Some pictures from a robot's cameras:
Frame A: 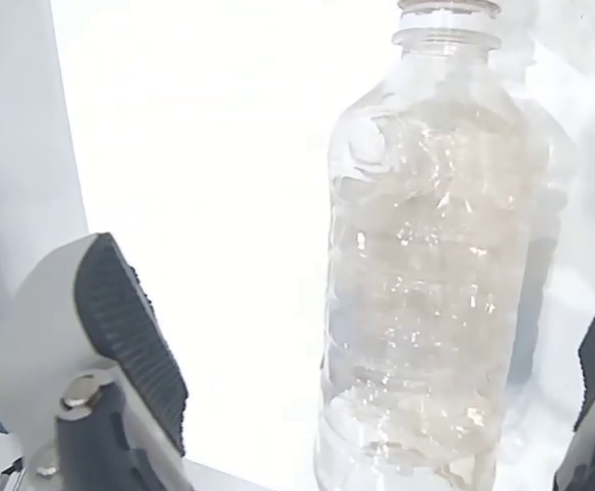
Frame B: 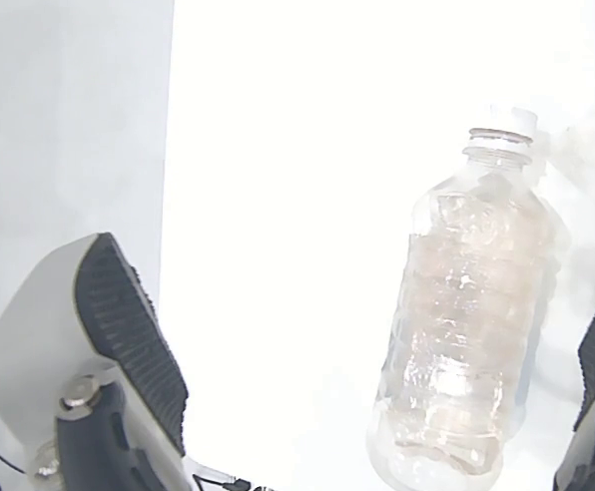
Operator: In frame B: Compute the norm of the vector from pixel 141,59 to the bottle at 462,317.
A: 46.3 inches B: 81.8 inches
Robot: A
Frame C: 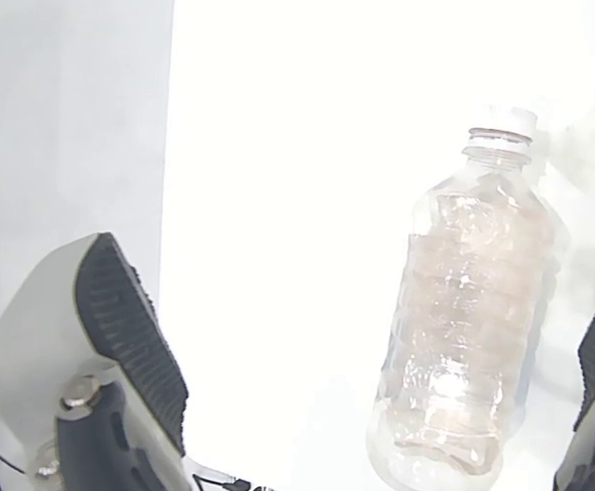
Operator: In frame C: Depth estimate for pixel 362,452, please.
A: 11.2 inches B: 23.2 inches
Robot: A
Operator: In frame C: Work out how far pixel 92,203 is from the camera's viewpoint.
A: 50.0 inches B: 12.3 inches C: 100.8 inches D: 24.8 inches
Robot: A
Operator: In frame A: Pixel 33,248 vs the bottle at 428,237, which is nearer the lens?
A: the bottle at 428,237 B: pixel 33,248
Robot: A
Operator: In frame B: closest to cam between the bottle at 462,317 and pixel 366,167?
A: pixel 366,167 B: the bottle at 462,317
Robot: B
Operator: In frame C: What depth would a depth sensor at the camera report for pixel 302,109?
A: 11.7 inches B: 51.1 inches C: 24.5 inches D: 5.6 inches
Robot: A
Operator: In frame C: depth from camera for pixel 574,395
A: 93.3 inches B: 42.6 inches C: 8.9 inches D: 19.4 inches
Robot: C
